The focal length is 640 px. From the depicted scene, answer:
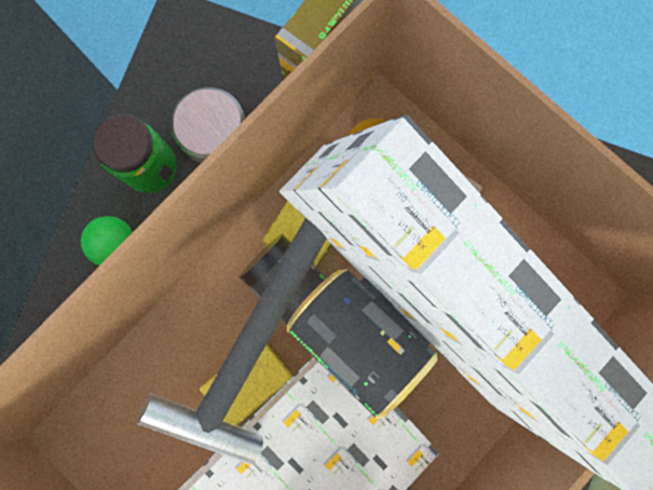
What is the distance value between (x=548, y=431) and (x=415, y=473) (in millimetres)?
212

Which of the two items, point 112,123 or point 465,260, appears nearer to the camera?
point 465,260

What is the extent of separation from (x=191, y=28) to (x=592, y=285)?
0.568 meters

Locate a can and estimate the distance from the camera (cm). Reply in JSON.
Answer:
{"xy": [204, 121], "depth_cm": 73.0}

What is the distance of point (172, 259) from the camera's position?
651 mm

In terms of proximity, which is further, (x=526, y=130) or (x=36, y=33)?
(x=36, y=33)

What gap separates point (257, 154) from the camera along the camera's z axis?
0.616 m

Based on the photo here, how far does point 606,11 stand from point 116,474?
1454mm

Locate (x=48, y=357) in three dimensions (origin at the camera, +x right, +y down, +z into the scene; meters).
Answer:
(-0.250, 0.101, 0.571)

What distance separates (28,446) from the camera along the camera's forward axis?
0.706 metres

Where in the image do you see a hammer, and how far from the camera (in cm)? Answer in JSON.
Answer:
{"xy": [237, 363], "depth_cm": 54.1}

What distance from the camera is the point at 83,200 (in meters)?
0.756

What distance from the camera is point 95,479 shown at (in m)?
0.712

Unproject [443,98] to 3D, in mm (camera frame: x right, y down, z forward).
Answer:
(126, -158, 686)

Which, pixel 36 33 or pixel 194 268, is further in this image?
pixel 36 33

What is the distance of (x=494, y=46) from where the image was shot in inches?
59.28

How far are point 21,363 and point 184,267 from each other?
0.219 metres

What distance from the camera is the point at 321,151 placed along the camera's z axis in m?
0.517

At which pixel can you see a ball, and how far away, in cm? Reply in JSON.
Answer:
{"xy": [104, 237], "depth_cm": 69.3}

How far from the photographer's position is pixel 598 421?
0.383 meters
